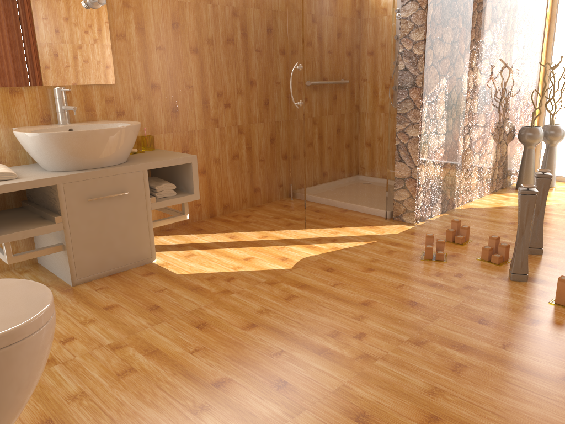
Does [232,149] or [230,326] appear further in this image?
[232,149]

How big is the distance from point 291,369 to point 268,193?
7.87 feet

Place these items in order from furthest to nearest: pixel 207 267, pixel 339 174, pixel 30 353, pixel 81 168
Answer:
pixel 339 174 → pixel 207 267 → pixel 81 168 → pixel 30 353

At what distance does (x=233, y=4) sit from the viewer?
11.3 ft

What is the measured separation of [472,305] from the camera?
2191 millimetres

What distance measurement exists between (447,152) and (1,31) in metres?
2.81

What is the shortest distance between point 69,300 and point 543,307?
7.13 ft

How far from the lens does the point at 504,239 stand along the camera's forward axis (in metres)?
3.03

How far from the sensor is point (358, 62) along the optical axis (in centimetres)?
455

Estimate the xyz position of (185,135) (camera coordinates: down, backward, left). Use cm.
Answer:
(-53, -337, 67)

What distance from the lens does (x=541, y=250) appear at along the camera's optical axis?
275 cm

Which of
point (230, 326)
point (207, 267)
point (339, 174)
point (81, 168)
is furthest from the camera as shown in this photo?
point (339, 174)

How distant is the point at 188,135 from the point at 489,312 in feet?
7.30

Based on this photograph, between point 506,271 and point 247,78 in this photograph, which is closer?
point 506,271

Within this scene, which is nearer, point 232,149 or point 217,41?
point 217,41

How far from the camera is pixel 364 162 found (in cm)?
476

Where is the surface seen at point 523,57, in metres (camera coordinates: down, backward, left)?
(-1.28, -4.07, -2.01)

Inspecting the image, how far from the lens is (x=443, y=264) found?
2663 mm

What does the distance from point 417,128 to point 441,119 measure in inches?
10.0

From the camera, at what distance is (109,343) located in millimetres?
1948

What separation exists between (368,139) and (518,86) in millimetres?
1347

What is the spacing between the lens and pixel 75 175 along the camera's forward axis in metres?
2.40

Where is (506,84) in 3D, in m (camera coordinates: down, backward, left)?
(-1.03, -3.94, -1.80)
